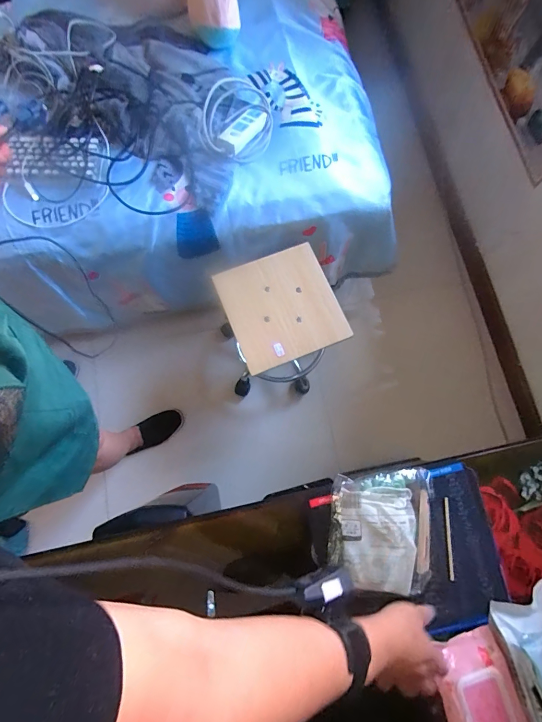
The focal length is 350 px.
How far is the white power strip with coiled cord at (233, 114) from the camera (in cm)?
90.3
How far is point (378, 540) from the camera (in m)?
0.48
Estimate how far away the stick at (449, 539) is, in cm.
51.7
